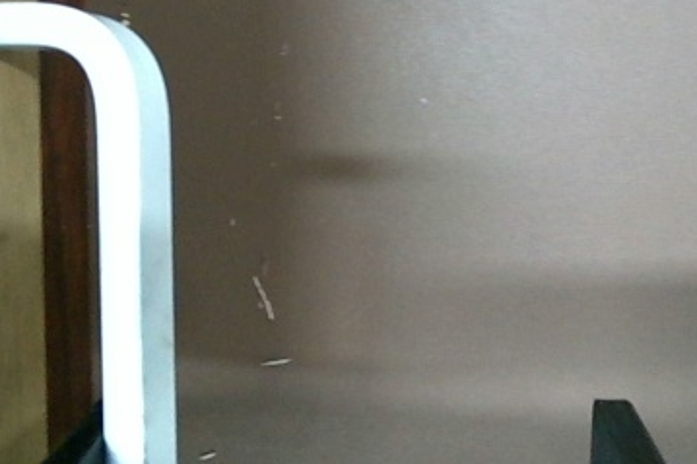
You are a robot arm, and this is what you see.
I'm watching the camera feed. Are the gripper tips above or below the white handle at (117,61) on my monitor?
Below

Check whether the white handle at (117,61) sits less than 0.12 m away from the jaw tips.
Yes

